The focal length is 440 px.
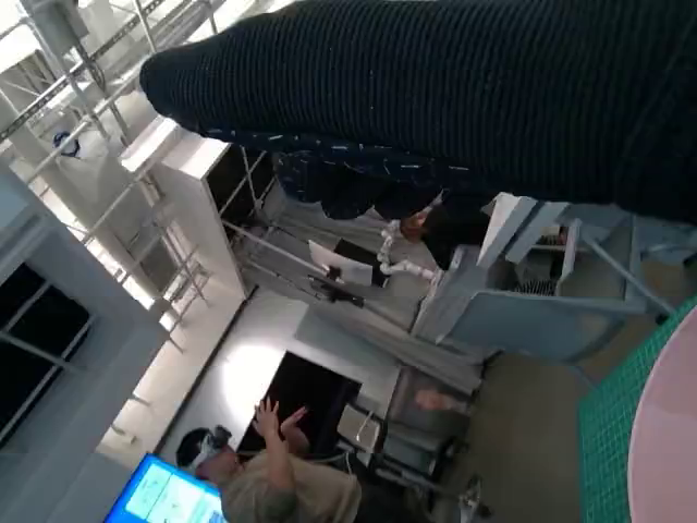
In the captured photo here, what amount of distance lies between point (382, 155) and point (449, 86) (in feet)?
0.056

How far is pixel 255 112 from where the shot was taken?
87 mm

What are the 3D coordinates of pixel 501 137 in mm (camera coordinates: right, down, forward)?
(25, -20, 71)

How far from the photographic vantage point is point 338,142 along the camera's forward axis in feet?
0.276

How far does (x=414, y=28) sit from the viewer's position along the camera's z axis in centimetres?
7.3

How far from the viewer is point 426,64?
7.2cm

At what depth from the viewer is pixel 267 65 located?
8.3cm

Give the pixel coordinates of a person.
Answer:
(267,474)

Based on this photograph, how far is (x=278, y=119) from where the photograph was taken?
86 mm

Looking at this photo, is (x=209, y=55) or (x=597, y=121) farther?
(x=209, y=55)

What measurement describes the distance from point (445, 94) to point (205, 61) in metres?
0.050

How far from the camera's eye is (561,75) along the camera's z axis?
6.5 cm

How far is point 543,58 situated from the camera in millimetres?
66

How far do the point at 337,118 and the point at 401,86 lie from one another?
1.3 cm

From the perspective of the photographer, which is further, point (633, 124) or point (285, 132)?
point (285, 132)

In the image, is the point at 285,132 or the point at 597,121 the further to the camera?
the point at 285,132

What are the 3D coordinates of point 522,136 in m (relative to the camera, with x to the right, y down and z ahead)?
(0.028, -0.020, 0.070)

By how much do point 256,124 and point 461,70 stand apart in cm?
4.1
